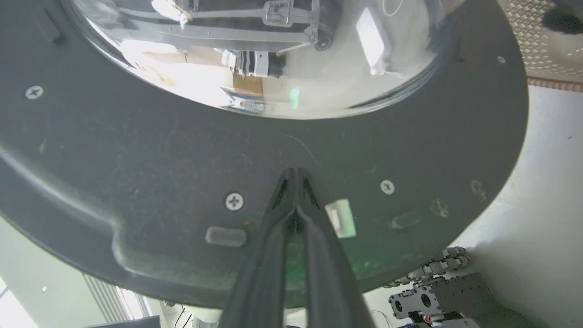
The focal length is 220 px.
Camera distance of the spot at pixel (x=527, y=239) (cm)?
The depth is 39.1 centimetres.
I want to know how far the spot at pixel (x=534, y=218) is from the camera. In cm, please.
It's about 38.4 centimetres away.
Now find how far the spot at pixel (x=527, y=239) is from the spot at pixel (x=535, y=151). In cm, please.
Roughly 16.2 centimetres.
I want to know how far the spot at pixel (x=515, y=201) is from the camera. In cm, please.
It's roughly 41.3 centimetres from the lens.
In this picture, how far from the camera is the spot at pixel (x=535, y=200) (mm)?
It's about 383 millimetres away.
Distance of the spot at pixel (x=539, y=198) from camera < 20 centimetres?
No
